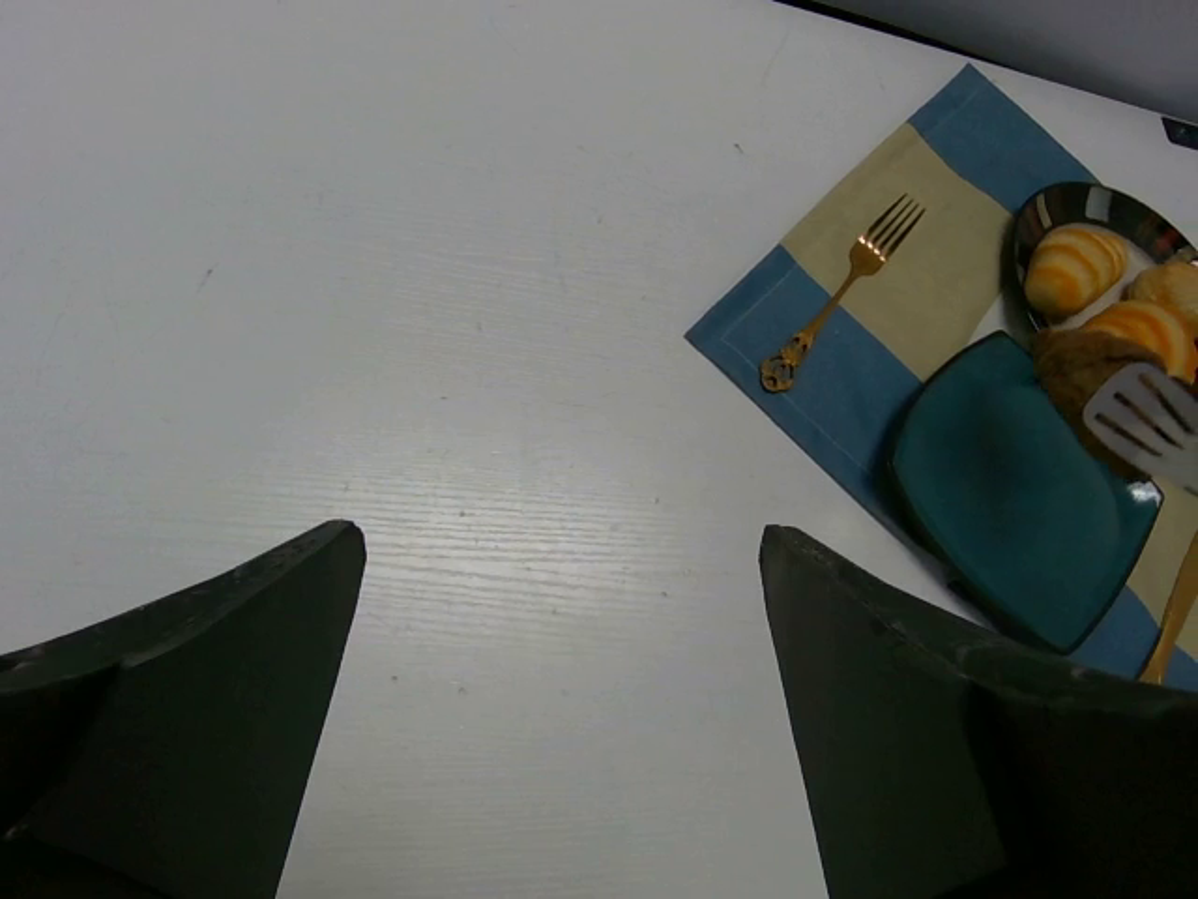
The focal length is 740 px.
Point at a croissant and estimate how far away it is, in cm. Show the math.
Location: (1075, 266)
Edges: (1044, 236), (1097, 297)
Apparent span = √((1097 - 1044)² + (297 - 236)²) = 81 px
Real span ≈ 6.0 cm
Distance = focal length × real span / apparent span = 740 × 6.0 / 81 = 54.8 cm
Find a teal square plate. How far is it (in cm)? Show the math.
Location: (1041, 532)
Edges: (920, 394), (1114, 596)
Apparent span = √((1114 - 920)² + (596 - 394)²) = 280 px
Real span ≈ 18.7 cm
Distance = focal length × real span / apparent span = 740 × 18.7 / 280 = 49.4 cm
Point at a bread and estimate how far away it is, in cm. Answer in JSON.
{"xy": [1170, 285], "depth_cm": 56.9}
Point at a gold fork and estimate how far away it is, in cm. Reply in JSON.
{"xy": [895, 223], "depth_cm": 56.4}
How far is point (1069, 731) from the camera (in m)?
0.06
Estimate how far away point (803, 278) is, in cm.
52.5
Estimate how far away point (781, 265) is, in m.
0.52
